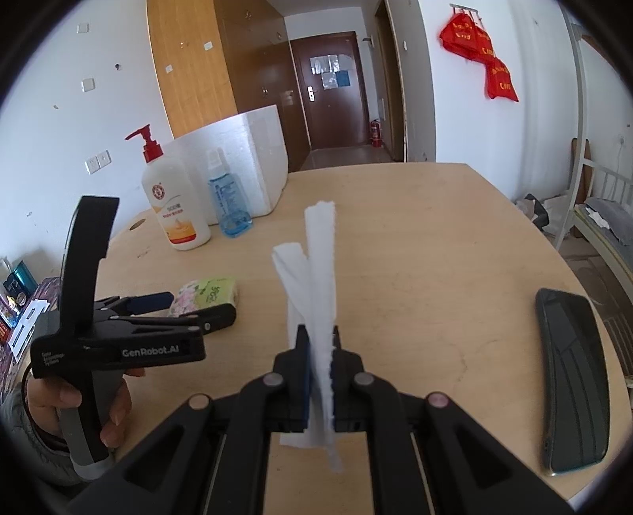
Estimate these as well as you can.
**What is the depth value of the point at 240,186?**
31.8 cm.

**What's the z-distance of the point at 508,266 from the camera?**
19.8 cm.

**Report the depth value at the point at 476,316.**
16.7 cm.

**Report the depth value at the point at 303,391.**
7.6 cm.

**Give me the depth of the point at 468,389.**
12.6 cm.

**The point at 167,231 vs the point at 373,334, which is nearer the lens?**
The point at 373,334.

